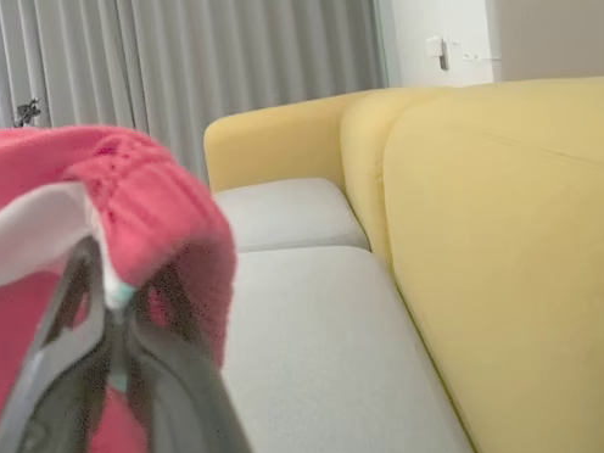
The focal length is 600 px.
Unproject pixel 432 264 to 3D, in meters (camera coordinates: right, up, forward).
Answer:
(0.176, -0.053, 0.946)

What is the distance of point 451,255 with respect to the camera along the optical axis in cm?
82.5

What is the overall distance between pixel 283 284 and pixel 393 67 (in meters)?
2.268

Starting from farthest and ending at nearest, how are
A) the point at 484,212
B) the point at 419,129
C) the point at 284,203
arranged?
the point at 284,203, the point at 419,129, the point at 484,212

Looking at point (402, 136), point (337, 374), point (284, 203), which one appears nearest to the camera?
point (337, 374)

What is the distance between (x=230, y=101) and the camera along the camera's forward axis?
11.879ft

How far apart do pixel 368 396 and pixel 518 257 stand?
288 millimetres

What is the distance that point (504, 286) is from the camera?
610 millimetres

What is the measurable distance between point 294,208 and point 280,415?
1352mm

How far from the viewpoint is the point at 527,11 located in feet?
4.760

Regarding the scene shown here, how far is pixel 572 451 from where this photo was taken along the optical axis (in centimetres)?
48.3

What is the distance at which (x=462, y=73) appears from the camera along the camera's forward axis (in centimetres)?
198.1

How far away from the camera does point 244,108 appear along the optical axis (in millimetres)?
3633

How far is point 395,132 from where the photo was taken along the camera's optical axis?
4.401 ft

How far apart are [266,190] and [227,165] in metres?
0.486

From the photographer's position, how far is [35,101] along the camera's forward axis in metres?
3.335

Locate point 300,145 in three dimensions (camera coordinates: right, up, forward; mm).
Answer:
(-12, 359, 2765)

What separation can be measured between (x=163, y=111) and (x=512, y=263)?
328.7 cm

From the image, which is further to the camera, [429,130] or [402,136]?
[402,136]

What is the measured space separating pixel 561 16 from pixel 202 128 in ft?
8.530

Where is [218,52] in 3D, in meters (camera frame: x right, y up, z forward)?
(-0.478, 1.036, 3.571)

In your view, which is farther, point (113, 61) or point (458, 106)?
point (113, 61)
